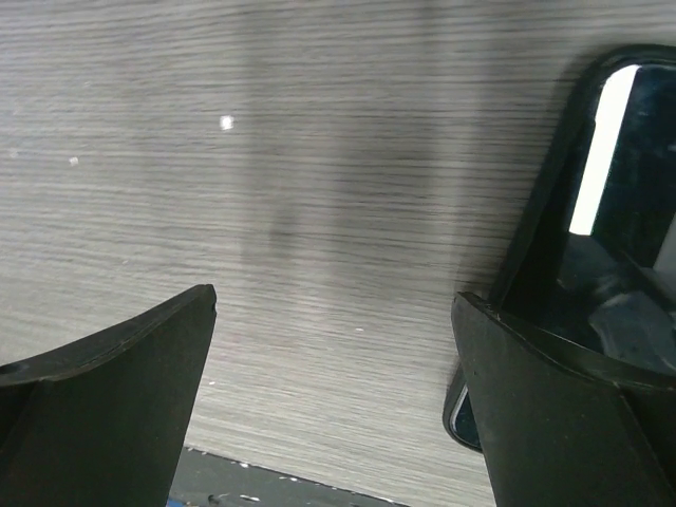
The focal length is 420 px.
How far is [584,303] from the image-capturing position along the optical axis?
0.442 feet

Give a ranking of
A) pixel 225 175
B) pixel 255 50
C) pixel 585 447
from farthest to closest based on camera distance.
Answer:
1. pixel 225 175
2. pixel 255 50
3. pixel 585 447

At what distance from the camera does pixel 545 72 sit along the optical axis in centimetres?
11.6

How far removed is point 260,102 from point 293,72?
16mm

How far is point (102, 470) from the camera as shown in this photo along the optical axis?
8.2 cm

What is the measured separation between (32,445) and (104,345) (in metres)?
0.03

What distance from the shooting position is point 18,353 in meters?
0.26

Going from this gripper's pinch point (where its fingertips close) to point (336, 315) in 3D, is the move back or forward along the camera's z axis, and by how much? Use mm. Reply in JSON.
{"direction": "forward", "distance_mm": 24}

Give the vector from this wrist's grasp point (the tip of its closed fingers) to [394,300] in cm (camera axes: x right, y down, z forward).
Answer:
(2.4, 0.1, 1.3)

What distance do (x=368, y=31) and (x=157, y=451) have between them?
0.13 metres

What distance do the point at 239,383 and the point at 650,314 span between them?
0.576ft

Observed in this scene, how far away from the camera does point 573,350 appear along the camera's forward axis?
0.09 m

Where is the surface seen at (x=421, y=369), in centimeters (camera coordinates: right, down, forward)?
(3.4, 4.8, 17.2)

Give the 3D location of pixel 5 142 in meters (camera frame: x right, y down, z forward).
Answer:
(-0.152, -0.050, 0.186)

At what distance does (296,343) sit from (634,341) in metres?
0.13

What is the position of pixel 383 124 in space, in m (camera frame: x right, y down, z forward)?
(0.015, -0.042, 0.135)

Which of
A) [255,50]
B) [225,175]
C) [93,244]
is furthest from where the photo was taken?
[93,244]

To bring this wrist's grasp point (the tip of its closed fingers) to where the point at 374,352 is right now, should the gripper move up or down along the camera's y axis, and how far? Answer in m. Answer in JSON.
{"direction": "down", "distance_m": 0.024}

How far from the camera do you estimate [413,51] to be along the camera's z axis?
0.12 metres

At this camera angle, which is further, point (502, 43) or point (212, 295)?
point (212, 295)

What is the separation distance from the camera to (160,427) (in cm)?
10.7

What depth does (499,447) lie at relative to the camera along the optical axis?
4.22 inches

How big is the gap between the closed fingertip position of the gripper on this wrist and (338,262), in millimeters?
19

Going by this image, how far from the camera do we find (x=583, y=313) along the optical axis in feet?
0.45

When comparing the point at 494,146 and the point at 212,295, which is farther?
the point at 212,295

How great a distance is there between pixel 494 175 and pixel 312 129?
0.206 ft

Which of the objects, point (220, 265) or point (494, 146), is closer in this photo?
point (494, 146)
